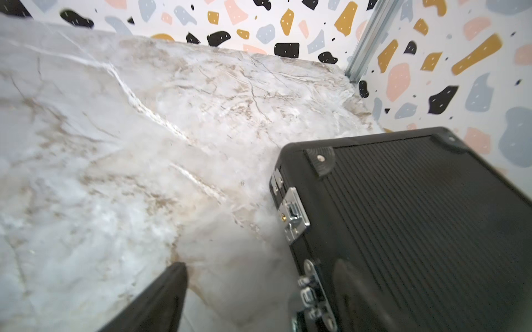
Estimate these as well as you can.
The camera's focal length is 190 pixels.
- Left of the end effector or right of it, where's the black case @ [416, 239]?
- Right, I think.
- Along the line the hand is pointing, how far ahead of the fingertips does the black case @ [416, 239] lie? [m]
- It's 0.021 metres.
